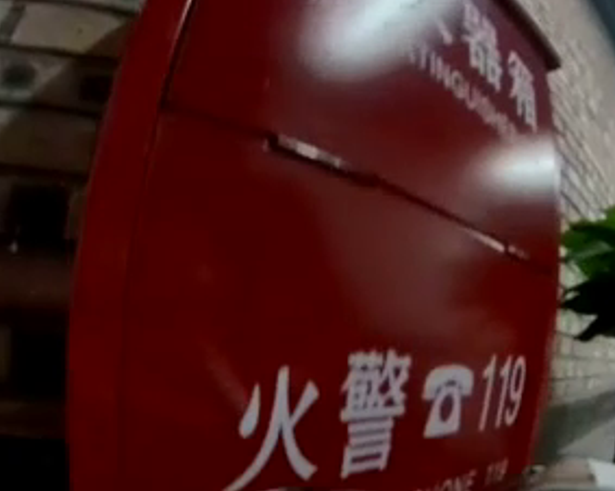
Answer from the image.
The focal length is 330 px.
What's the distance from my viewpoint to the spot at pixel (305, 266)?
I'd say 12.5 centimetres.
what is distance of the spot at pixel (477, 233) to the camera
Looks like 18.7 centimetres.
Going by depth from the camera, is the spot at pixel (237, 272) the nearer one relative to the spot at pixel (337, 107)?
yes
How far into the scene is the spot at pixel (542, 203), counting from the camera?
It's 24.5 centimetres away.
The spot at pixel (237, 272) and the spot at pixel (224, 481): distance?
Looks like 7.8 centimetres.
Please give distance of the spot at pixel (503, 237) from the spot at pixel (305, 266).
That's roughly 15.2 centimetres.
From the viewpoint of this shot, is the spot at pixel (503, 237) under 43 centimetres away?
yes
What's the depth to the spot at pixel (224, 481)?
That's 9.6 centimetres.
